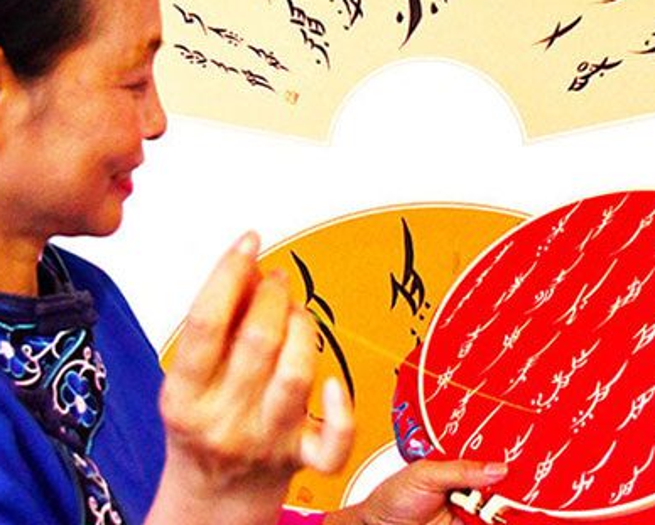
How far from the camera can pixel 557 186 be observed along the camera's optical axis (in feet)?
6.01

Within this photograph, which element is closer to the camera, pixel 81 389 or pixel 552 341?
pixel 81 389

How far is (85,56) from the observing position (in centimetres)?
100

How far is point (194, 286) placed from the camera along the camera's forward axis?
74.2 inches

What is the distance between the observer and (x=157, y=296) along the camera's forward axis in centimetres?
189

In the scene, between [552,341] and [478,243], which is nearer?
[552,341]

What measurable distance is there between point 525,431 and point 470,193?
0.65 metres

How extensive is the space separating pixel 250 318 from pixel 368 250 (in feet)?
3.73

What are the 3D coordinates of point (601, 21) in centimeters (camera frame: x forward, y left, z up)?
(182, -33, 29)

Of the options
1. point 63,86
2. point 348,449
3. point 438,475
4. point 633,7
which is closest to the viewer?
point 348,449

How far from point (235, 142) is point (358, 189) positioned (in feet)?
0.53

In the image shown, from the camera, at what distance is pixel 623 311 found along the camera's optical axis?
1.28m

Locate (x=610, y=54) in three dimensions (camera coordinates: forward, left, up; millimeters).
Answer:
(1826, -341, 250)

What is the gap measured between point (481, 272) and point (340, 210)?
0.52m

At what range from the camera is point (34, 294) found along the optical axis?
109cm

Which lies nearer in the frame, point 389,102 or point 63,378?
point 63,378

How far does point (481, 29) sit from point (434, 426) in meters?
0.72

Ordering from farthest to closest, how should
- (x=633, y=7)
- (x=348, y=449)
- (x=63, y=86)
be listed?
(x=633, y=7) > (x=63, y=86) > (x=348, y=449)

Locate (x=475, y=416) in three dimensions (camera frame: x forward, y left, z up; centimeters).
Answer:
(126, -12, -13)

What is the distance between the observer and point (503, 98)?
1.83 metres

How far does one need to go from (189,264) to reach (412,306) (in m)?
0.28

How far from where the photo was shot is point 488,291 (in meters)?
1.34

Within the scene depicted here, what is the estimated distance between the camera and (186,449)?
29.4 inches
